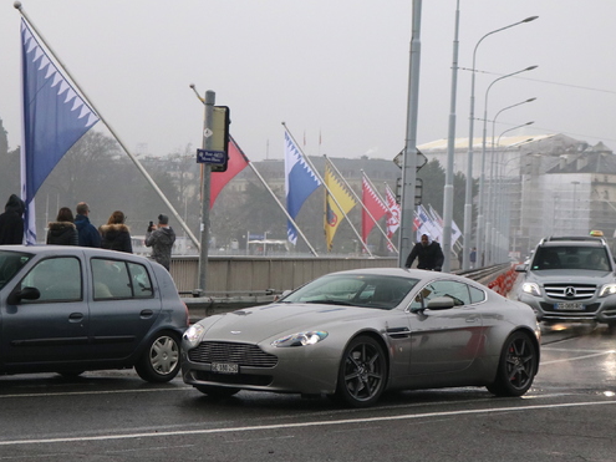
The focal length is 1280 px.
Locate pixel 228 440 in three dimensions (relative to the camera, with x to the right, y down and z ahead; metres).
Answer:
(-0.56, 1.46, 8.93)

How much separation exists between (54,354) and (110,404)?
1.26m

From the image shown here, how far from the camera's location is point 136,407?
1088cm

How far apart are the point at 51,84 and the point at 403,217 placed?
771 centimetres

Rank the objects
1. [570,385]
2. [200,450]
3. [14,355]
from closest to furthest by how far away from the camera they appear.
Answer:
[200,450], [14,355], [570,385]

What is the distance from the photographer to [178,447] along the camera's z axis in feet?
27.9

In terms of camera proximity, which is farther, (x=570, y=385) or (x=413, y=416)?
(x=570, y=385)

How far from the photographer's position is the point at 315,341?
10.9 m

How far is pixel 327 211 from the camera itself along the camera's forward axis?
50.6 m

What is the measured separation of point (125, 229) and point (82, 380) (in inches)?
228

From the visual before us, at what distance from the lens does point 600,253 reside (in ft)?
84.7

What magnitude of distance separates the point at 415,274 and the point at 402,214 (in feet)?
47.1

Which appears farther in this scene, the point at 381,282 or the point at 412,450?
the point at 381,282

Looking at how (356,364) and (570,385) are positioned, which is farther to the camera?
(570,385)

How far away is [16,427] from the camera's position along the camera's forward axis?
936cm

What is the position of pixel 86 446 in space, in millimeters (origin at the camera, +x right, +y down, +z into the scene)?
(-1466, 1425, 8473)

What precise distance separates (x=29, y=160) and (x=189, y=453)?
16.5m

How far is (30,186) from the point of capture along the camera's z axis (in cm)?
2355

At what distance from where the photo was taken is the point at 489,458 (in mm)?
8336

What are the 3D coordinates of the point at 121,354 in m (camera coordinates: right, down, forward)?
(-1.86, 1.23, 12.74)

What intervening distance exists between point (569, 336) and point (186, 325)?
37.4 feet

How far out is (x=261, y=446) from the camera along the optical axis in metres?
8.66

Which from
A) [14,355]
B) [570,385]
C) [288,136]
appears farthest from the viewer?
[288,136]
